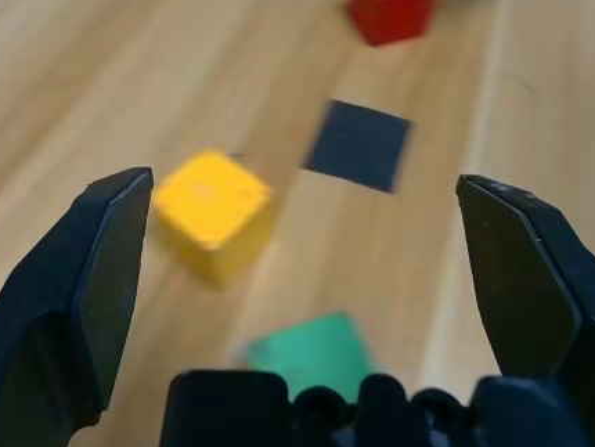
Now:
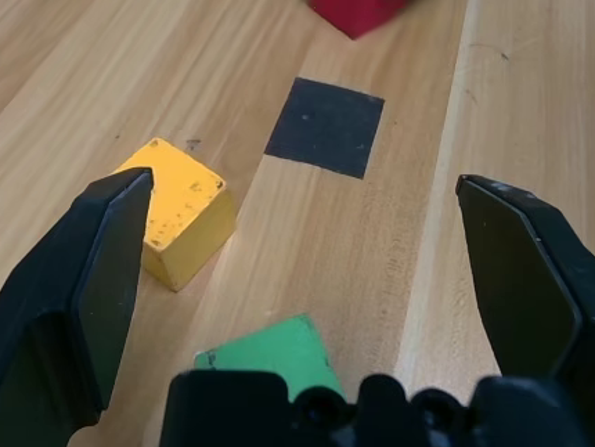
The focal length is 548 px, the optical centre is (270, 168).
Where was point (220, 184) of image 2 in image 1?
[264, 192]
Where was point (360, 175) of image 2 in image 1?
[389, 190]
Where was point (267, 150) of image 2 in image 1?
[304, 164]
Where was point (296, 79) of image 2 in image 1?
[331, 101]
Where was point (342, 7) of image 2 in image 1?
[376, 34]
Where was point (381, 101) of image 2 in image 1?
[410, 123]
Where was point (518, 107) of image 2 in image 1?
[540, 131]
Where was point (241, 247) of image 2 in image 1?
[280, 251]
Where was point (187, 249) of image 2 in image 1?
[233, 250]
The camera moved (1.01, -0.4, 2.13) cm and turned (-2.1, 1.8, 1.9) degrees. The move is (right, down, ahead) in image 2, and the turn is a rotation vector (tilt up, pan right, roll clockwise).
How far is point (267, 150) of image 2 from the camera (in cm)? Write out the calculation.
In image 1: (304, 164)
Lens distortion: small
Corrected for the turn = (304, 164) rotated by (2.1, -1.8, -1.9) degrees = (286, 143)
Parallax in x = 286 - 267 = 19 px
Pixels from centre = 286 - 270 = 16 px
Depth = (focal length * move right - pixels from centre * move ahead) / parallax = (548 * 1.01 - 16 * 2.13) / 19 = (553.48 - 34.08) / 19 = 519.4 / 19 = 27.3 cm
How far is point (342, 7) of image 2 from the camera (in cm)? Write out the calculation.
In image 1: (376, 34)
Lens distortion: small
Corrected for the turn = (376, 34) rotated by (2.1, -1.8, -1.9) degrees = (354, 10)
Parallax in x = 354 - 342 = 12 px
Pixels from centre = 354 - 270 = 84 px
Depth = (focal length * move right - pixels from centre * move ahead) / parallax = (548 * 1.01 - 84 * 2.13) / 12 = (553.48 - 178.92) / 12 = 374.56 / 12 = 31.2 cm
